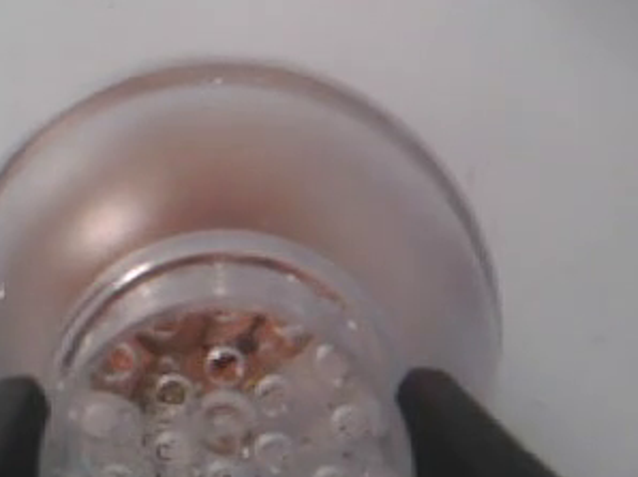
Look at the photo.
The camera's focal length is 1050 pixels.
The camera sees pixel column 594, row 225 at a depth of 33.4 centimetres.
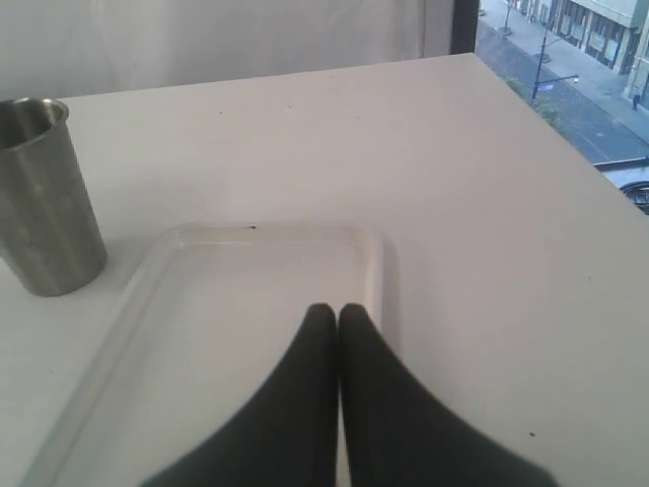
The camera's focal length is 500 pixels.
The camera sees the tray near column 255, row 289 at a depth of 37.2 centimetres.
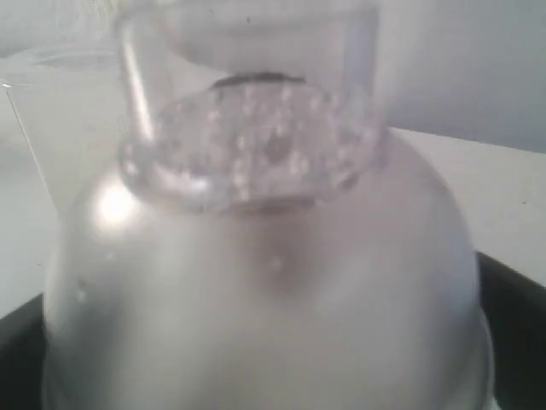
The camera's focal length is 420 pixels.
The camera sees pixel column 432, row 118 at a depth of 57.7 centimetres.
